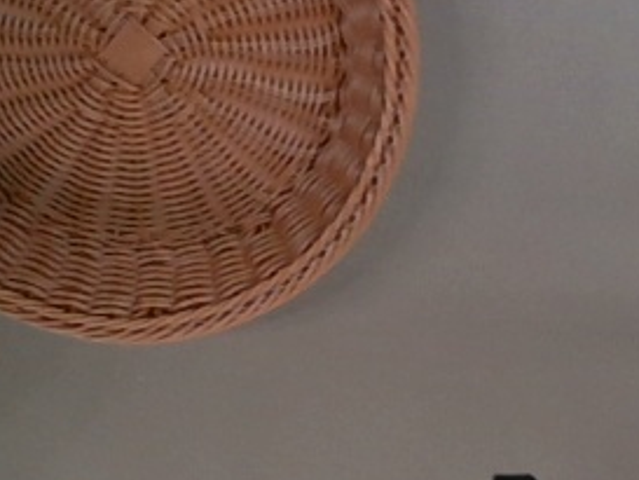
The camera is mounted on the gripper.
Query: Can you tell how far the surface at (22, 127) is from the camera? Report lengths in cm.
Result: approximately 49.8 centimetres
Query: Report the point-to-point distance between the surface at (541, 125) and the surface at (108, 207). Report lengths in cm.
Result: approximately 24.9 centimetres
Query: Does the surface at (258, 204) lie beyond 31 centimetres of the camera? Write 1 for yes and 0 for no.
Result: 1
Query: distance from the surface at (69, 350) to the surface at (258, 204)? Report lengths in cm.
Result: approximately 15.4 centimetres
